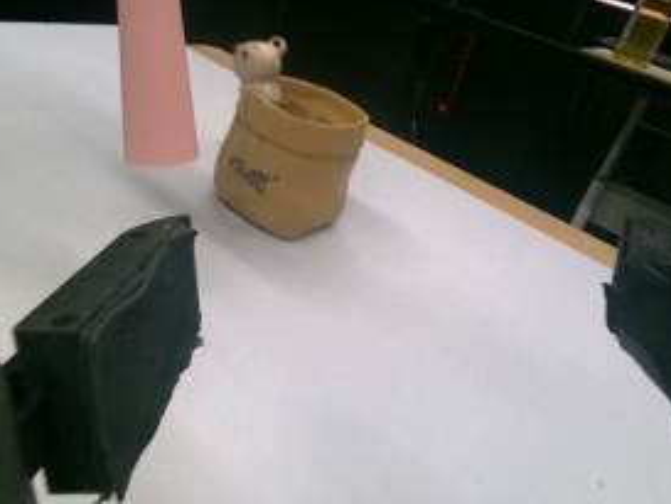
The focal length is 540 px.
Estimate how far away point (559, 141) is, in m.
1.660
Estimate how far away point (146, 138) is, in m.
0.228
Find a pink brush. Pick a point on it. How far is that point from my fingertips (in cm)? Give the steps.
Where the fingertips would meet: pixel (402, 240), depth: about 11.2 cm
Pink brush: pixel (160, 138), depth: about 22.9 cm
Ahead = object depth - fingertip depth = 22.9 - 11.2 = 11.7 cm
Right of the fingertips: about -9.4 cm
Down from the fingertips: about -3.7 cm
Total distance = sqrt(ahead^2 + right^2 + down^2) = sqrt(11.7^2 + (-9.4)^2 + (-3.7)^2) = 15.5 cm
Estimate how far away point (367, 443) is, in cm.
20.9
